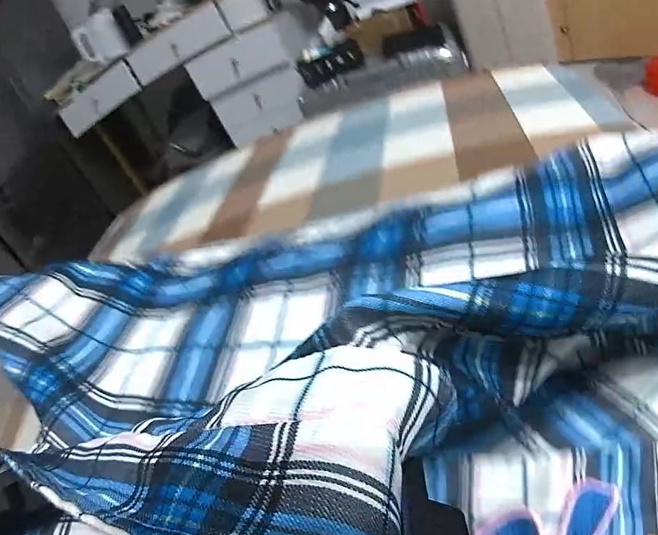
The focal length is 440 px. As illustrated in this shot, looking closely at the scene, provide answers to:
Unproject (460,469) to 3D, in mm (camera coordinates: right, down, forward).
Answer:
(47, 73, 143)

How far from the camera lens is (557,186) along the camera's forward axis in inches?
7.42

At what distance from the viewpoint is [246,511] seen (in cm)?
8.8

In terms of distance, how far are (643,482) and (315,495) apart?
0.390ft

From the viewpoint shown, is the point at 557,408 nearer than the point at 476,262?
Yes

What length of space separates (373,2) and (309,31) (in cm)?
27.6

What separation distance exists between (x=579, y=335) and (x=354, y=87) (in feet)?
3.558

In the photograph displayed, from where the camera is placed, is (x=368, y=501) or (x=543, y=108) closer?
(x=368, y=501)

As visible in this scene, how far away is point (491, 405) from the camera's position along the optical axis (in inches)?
5.78

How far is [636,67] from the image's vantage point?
4.105 ft

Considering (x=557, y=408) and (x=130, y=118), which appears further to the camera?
(x=130, y=118)

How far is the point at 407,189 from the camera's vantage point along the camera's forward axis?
349 millimetres

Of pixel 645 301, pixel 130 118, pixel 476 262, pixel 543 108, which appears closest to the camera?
pixel 645 301

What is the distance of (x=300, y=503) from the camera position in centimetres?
8.7

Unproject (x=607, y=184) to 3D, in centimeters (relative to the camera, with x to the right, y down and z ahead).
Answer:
(12.8, -4.5, 17.6)

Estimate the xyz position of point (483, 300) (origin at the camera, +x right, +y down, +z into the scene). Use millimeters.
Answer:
(51, 10, 139)

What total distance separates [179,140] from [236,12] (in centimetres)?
64.6

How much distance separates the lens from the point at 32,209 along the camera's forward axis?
189.3cm

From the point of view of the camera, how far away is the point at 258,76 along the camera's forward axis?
54.07 inches

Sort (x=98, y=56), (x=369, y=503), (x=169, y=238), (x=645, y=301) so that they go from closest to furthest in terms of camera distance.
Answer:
(x=369, y=503) → (x=645, y=301) → (x=169, y=238) → (x=98, y=56)

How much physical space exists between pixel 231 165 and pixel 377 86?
668mm

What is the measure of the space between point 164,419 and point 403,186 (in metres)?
0.250

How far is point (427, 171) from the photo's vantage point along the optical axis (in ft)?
1.165
